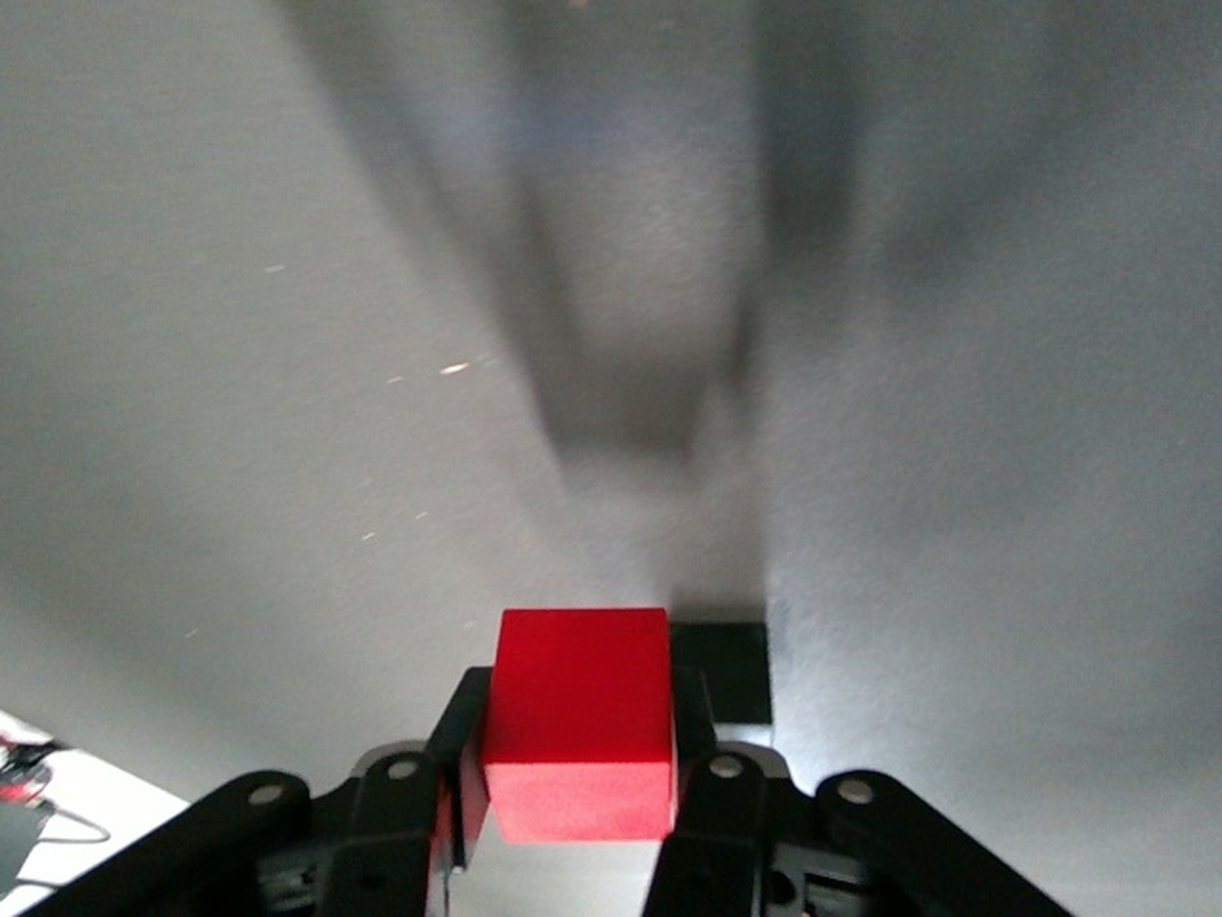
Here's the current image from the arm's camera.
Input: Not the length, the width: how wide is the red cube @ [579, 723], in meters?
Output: 0.03 meters
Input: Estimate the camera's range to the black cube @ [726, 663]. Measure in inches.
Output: 9 inches
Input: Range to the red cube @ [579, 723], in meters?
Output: 0.14 meters
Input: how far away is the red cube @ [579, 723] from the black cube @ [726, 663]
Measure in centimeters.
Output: 10 centimeters
